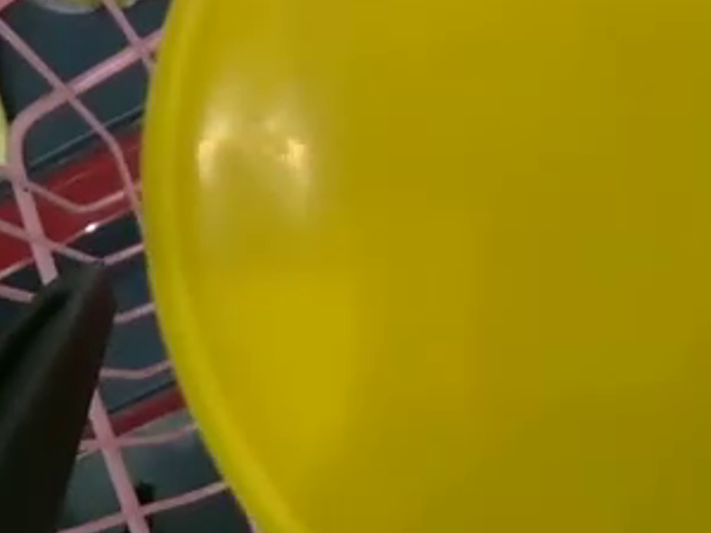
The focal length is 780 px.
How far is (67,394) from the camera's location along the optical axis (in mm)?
98

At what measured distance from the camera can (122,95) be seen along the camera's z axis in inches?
15.06

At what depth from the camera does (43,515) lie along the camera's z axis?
0.299 ft

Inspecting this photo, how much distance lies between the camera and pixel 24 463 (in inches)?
3.38

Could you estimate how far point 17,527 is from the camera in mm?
84

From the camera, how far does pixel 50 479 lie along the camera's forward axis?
3.65 inches

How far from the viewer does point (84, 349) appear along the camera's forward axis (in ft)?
0.341

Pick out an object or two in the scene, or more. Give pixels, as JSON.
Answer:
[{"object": "yellow lid", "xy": [638, 266]}]
